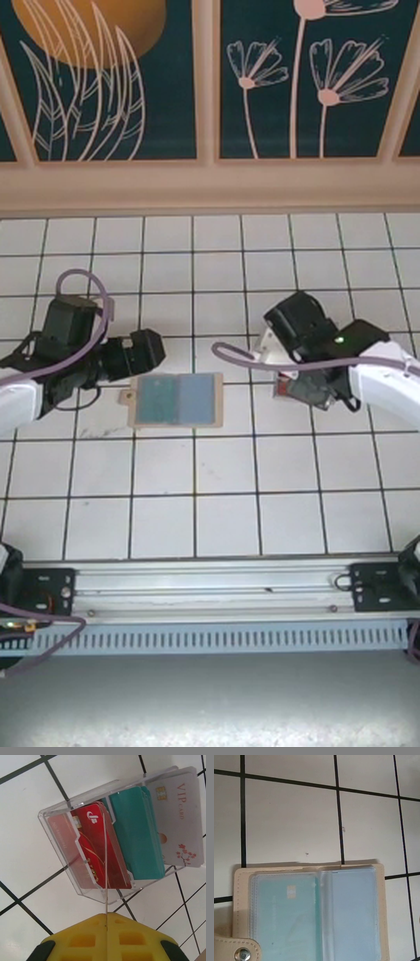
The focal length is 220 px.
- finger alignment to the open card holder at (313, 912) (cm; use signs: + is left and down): 0, 8
